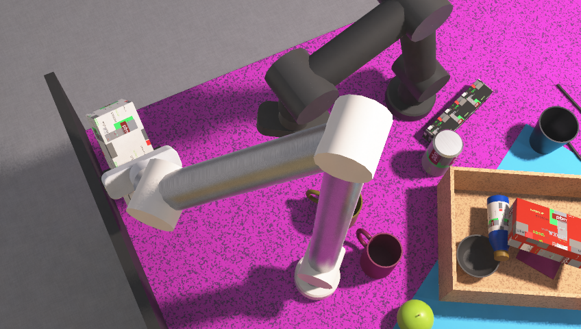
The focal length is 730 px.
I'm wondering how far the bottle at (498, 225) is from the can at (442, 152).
19 cm

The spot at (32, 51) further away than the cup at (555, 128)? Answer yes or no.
yes

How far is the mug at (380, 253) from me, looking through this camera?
158 cm

